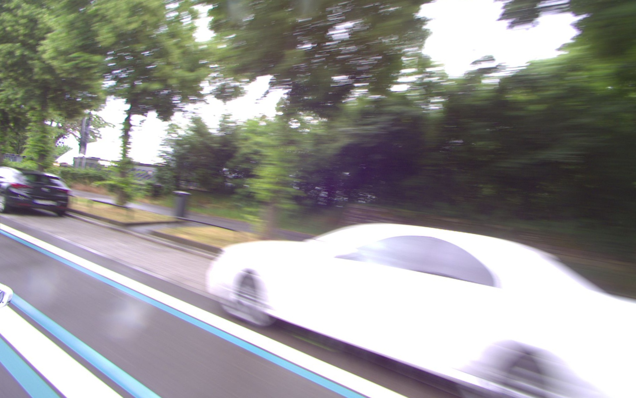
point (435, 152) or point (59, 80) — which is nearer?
point (435, 152)

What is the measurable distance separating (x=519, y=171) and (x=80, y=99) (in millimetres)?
20382

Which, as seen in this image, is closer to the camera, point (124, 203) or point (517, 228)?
point (517, 228)

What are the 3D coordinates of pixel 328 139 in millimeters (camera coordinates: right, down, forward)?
(398, -2953, 14665)

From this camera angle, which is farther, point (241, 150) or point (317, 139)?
point (241, 150)

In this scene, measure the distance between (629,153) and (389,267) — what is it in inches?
415

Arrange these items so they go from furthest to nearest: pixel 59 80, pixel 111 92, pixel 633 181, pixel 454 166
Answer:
1. pixel 59 80
2. pixel 454 166
3. pixel 111 92
4. pixel 633 181

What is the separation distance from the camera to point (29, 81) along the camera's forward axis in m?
16.8

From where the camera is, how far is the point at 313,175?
57.6ft

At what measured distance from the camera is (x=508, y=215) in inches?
429

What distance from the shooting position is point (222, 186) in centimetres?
1954

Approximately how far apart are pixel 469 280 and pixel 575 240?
7.74 metres

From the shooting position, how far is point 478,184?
13576 millimetres

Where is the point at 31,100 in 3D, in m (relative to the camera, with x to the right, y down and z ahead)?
(-14.55, -5.23, 16.50)

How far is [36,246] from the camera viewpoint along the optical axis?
21.7 ft

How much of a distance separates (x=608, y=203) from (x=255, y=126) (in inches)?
674

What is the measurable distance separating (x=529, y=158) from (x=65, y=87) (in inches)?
828

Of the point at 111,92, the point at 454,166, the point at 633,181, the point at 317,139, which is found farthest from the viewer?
the point at 317,139

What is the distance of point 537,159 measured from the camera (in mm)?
10977

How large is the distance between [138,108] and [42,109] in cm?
753

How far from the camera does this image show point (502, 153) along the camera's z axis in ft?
36.5

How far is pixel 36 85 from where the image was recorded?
16.3m

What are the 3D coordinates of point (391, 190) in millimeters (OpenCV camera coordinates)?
(3062, -709, 13870)
